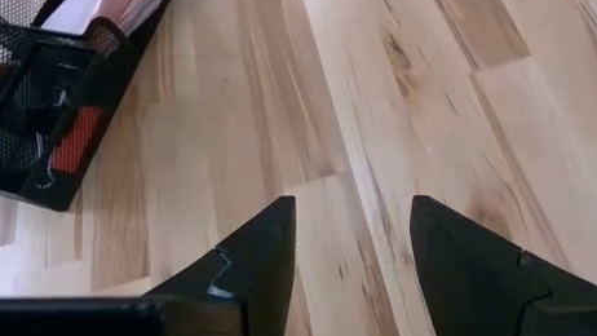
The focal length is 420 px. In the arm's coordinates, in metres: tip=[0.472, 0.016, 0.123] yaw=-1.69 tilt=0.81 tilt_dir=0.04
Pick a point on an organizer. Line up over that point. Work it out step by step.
Organizer: at (17, 85)
Where the gripper would land: (383, 284)
Offset right in the image ~ -0.239 m
Offset up in the image ~ 0.129 m
Image right, in the arm's axes = (cos(yaw), sin(yaw)) = (cos(-1.69), sin(-1.69)) = (-0.119, -0.993)
Image up, in the arm's axes = (-sin(yaw), cos(yaw)) = (0.993, -0.119)
Move = offset right * image right + offset up * image up = -0.239 * (-0.119, -0.993) + 0.129 * (0.993, -0.119) = (0.157, 0.222) m
Goal = tip + move = (0.472, 0.016) + (0.157, 0.222) = (0.629, 0.238) m
Distance to move = sqrt(0.157**2 + 0.222**2) = 0.272 m
Lined up already (within 0.02 m)? 0.272 >= 0.02, so no
